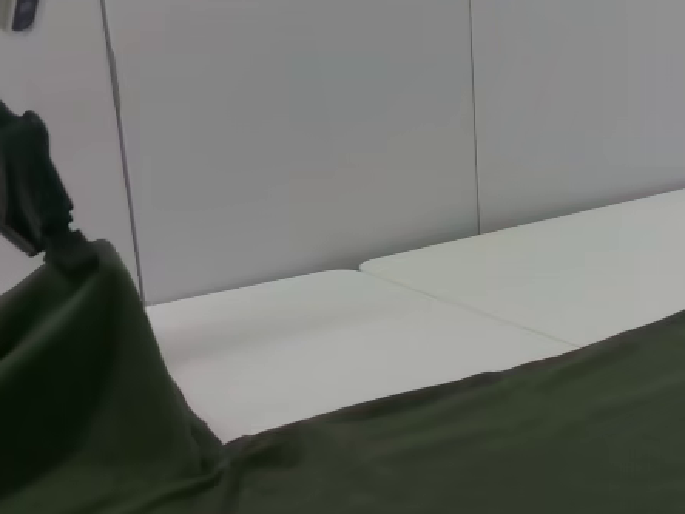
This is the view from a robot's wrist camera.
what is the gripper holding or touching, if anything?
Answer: it's gripping a piece of dark green fabric.
Tell me the distance from the camera to the spot at (x=323, y=317). Measure in centimetres.
Answer: approx. 79.8 centimetres
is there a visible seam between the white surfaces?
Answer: yes, there is
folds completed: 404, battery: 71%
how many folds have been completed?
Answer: 404 folds
Are the camera and the point at (x=588, y=460) separated by more than 23 centimetres? Return a boolean.
Answer: true
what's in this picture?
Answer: a dark green cloth lies across white tabletops in front of grey panels, with part of it lifted up by a dark gripper on the left.
